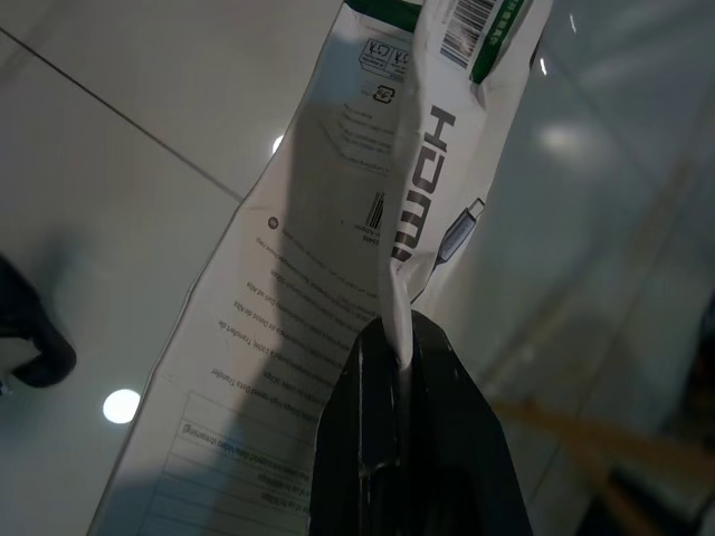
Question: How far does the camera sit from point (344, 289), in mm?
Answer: 124 mm, roughly.

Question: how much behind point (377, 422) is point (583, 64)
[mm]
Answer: Looks like 777 mm.

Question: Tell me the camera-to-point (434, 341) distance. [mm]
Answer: The depth is 80 mm.

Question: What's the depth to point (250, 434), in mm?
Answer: Point (250, 434) sits about 104 mm away.

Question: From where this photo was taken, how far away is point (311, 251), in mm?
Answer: Close to 121 mm.

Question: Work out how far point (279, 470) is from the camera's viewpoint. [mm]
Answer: It's about 106 mm away.

